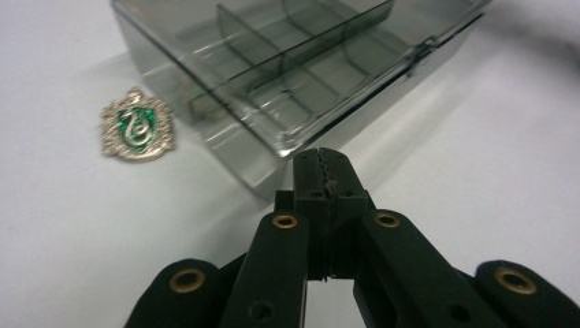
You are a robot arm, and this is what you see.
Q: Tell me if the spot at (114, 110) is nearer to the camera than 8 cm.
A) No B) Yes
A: A
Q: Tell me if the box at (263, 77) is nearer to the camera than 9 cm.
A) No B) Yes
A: A
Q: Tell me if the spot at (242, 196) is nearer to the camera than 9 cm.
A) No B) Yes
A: A
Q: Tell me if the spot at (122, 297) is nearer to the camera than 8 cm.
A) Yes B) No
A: B
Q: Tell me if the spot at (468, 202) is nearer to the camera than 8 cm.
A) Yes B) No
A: B
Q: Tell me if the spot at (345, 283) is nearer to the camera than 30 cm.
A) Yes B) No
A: A
